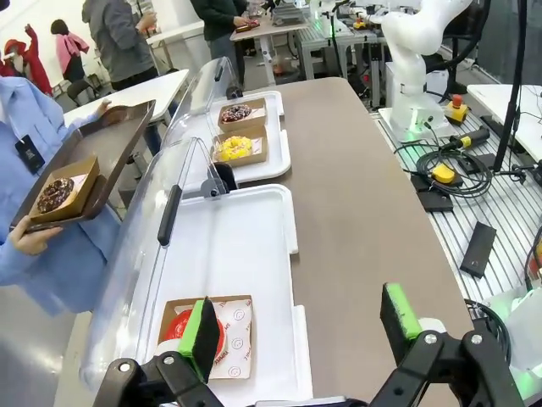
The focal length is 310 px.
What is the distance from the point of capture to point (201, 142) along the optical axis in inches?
20.61

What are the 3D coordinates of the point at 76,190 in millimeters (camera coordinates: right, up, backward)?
(-343, 30, -470)

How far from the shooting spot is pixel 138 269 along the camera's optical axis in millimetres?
321

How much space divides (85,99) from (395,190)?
4.273 meters

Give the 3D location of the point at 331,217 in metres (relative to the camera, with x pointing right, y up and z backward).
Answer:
(0.116, -0.019, -0.570)

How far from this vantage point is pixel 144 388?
9.4cm

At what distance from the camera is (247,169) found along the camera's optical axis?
70.9 cm

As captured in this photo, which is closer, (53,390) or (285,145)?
(285,145)

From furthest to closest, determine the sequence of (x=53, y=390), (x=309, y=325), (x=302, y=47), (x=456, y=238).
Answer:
(x=302, y=47), (x=53, y=390), (x=456, y=238), (x=309, y=325)

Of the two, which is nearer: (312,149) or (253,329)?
(253,329)

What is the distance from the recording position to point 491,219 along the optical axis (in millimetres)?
645

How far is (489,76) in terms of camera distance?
283.2cm

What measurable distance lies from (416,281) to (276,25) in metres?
2.209

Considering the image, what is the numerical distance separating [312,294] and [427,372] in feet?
1.287

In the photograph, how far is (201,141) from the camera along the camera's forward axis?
52.3cm

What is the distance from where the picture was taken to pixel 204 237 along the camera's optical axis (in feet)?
1.911

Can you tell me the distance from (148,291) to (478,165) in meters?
0.904

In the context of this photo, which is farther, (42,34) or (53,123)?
(42,34)

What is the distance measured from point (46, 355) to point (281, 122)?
6.177 feet

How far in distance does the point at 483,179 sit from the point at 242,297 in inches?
28.59

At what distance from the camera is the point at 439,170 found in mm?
758

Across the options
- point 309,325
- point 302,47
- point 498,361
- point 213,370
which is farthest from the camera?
point 302,47

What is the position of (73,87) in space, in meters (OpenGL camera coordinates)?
(-2.344, 1.425, -2.931)
